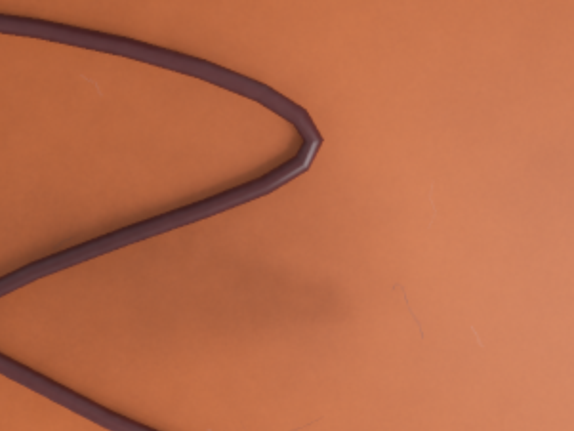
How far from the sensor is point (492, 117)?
154 mm

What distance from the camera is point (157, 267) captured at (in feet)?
0.516

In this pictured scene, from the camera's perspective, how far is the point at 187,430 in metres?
0.167

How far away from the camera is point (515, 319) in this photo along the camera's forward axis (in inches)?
6.49

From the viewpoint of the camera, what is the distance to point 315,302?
0.161m

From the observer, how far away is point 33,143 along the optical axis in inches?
5.86

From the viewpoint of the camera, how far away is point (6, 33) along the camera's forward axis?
140mm
